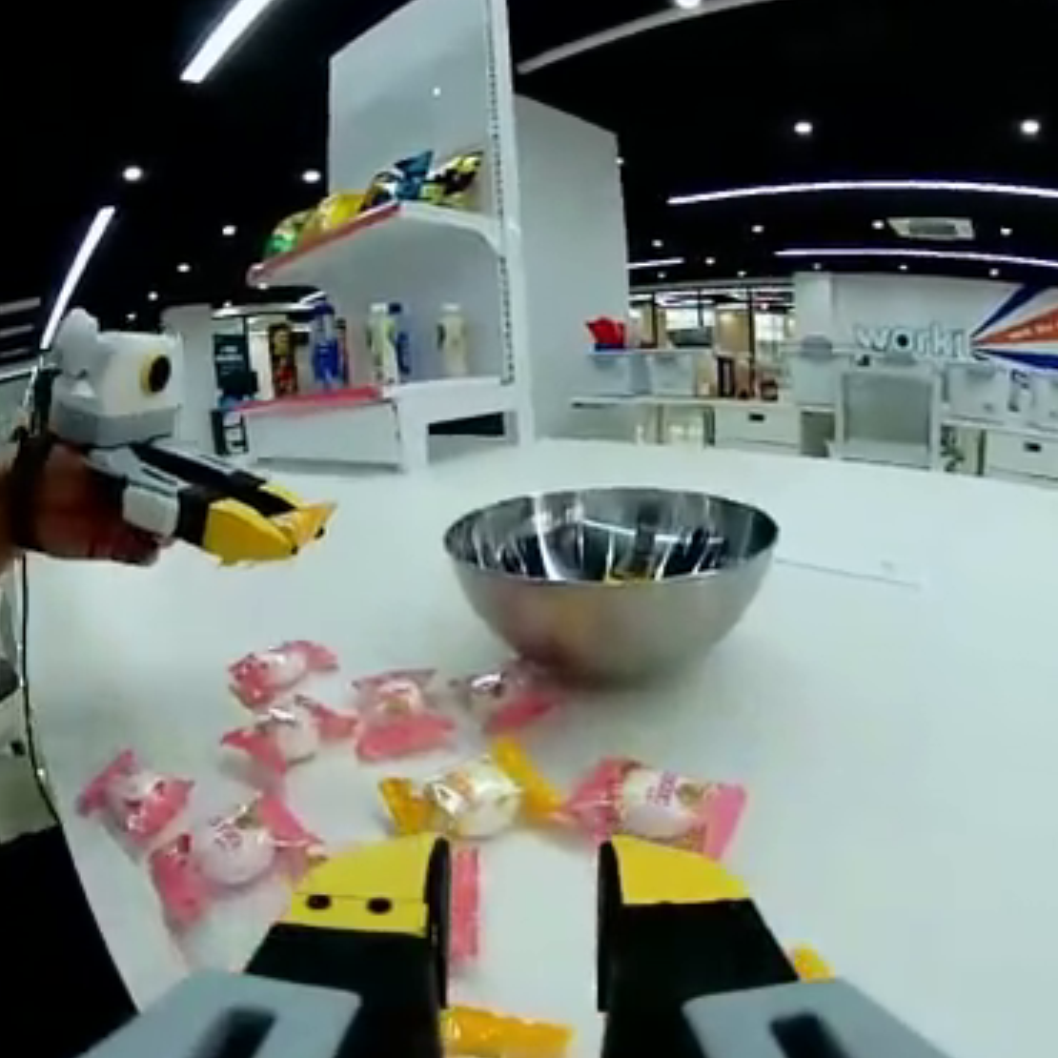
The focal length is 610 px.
What would you say the width of the steel bowl is?
A: 42.9 cm
B: 71.4 cm
C: 15.5 cm
D: 25.8 cm
C
Need depth of the yellow packet at column 476, row 799 from the camera.
A: 41.0 cm
B: 23.7 cm
C: 13.7 cm
B
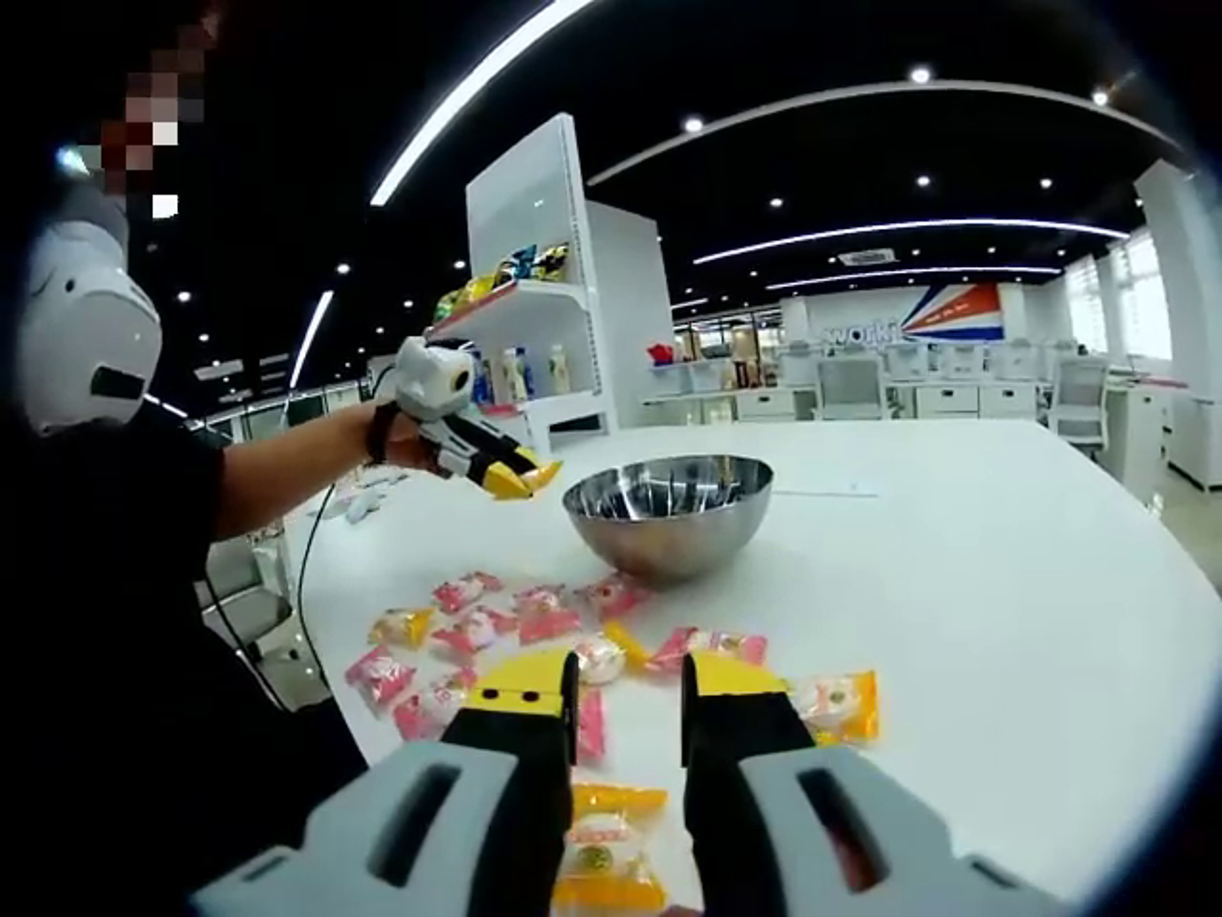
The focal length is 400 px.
Need depth of the yellow packet at column 837, row 705 from the camera.
A: 35.9 cm
B: 16.5 cm
C: 7.6 cm
D: 78.0 cm
B
